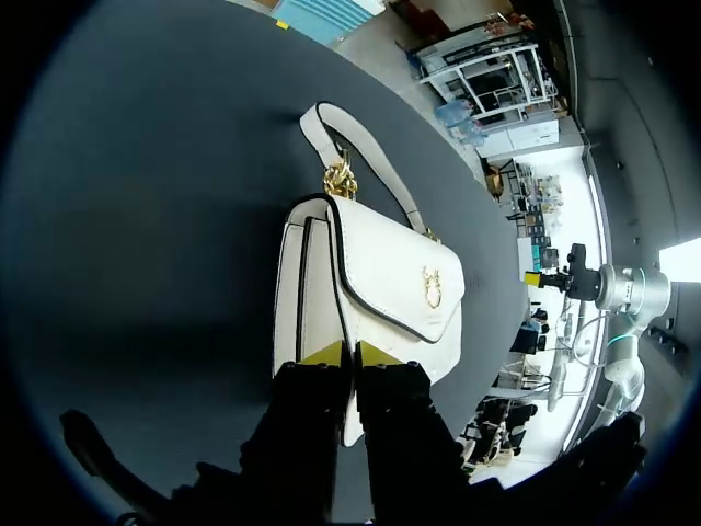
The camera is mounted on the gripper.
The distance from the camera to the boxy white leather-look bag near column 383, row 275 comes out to 13.5 centimeters.
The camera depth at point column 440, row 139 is 39.3 centimeters.
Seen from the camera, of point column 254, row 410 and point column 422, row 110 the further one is point column 422, row 110.
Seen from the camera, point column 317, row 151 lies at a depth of 16.8 centimeters.
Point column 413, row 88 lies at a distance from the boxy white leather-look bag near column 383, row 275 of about 320.1 centimeters.
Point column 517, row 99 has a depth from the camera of 239.8 centimeters.
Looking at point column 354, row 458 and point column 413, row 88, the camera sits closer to point column 354, row 458.
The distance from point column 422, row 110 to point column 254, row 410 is 311.6 centimeters.
